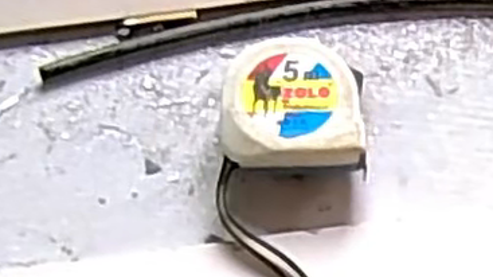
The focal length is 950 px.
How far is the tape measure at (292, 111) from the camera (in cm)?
47.0
